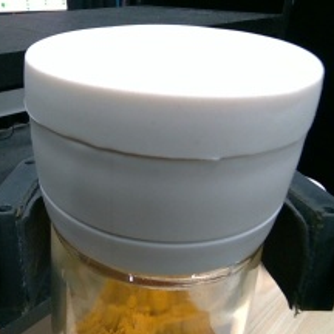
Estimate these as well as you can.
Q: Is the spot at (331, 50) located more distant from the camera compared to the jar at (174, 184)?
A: yes
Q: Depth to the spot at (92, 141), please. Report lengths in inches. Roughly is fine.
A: The camera is 2 inches from the spot at (92, 141).
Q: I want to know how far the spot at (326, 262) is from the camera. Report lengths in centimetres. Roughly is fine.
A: Depth: 8 centimetres.
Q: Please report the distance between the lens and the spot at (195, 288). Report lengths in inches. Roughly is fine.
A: Estimated at 3 inches.
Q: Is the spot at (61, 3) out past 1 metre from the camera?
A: yes
